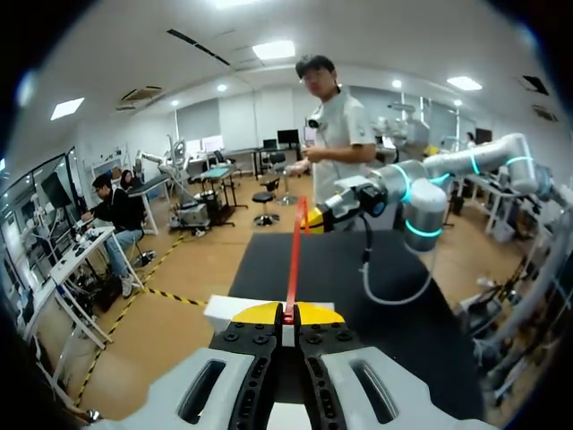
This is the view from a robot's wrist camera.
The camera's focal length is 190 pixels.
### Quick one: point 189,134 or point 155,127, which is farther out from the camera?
The farther one is point 189,134.

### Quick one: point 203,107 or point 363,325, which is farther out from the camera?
The farther one is point 203,107.

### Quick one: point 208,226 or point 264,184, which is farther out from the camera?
The farther one is point 264,184.

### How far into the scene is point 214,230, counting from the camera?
It's 8.2 ft away.

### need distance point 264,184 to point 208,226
Straight line: 5.7 ft.

